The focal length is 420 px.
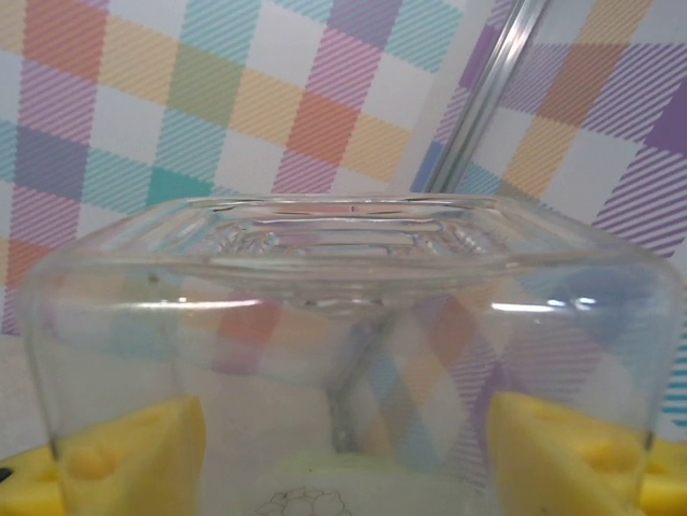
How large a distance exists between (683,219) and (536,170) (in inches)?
7.69

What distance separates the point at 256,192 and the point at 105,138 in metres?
0.221

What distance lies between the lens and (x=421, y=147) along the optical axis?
671 millimetres

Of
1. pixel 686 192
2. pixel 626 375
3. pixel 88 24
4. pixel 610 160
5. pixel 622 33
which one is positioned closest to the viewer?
pixel 626 375

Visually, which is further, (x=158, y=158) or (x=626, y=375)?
(x=158, y=158)

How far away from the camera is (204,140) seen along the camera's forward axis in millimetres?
611

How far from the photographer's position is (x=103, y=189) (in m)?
0.620

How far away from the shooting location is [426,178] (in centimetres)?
69.5

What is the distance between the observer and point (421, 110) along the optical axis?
25.32 inches

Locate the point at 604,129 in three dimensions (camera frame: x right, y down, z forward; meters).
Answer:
(0.274, -0.134, 0.430)

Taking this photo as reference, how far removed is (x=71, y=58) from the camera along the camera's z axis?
1.772ft

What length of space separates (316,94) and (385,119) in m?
0.113

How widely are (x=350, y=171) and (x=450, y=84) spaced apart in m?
0.198

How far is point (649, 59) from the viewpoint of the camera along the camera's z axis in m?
0.403

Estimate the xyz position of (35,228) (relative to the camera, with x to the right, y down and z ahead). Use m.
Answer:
(-0.455, -0.047, 0.629)

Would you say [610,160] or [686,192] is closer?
[686,192]

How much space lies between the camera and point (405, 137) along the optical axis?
65.8 centimetres

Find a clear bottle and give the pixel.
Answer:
[344,323]
